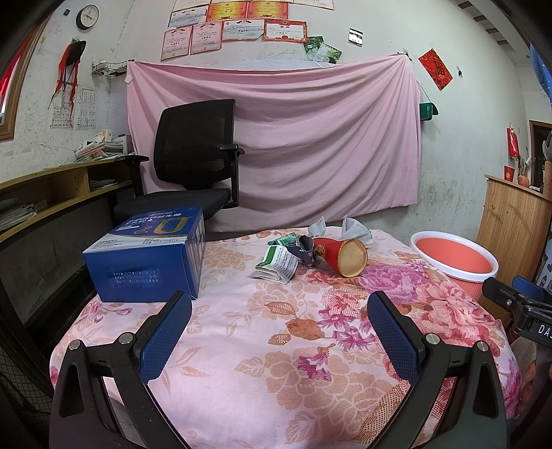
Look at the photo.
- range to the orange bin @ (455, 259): 473 mm
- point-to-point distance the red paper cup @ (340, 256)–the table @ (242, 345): 168 mm
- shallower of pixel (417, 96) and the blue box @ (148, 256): the blue box @ (148, 256)
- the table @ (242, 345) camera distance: 159 mm
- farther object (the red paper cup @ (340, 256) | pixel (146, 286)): the red paper cup @ (340, 256)
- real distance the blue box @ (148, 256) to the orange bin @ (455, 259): 741 mm
